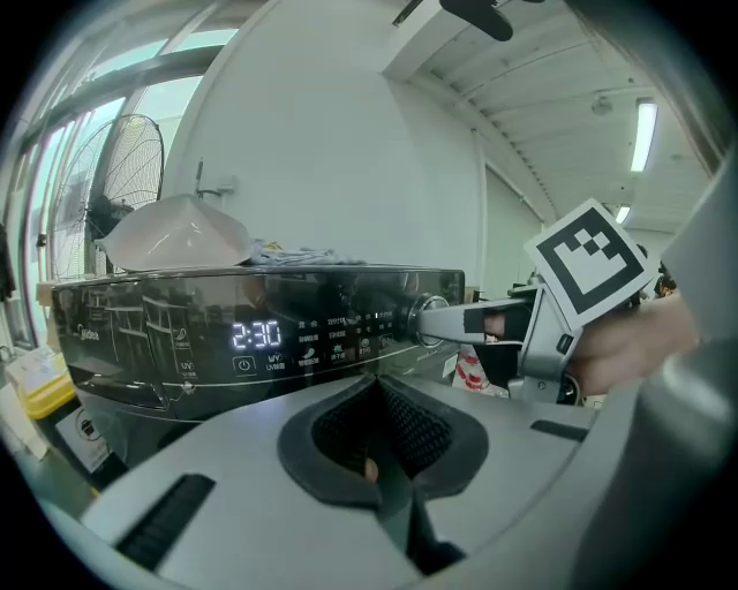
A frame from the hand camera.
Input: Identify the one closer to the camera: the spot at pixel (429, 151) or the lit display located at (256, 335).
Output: The lit display located at (256, 335).
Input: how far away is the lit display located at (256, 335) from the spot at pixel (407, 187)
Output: About 120.7 cm.
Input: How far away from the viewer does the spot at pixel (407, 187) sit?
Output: About 102.6 cm.
